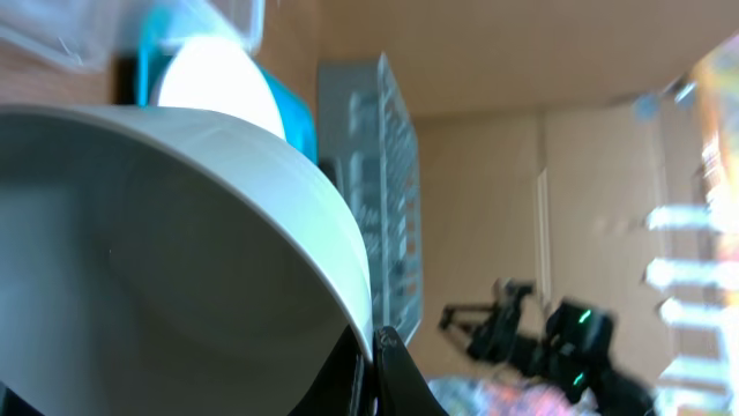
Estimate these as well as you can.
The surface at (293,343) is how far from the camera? 13.8 cm
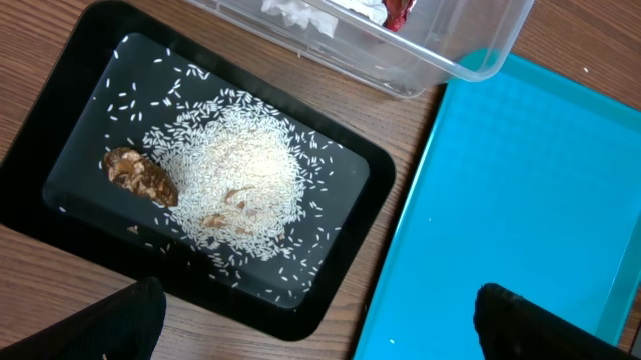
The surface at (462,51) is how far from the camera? 29.1 cm
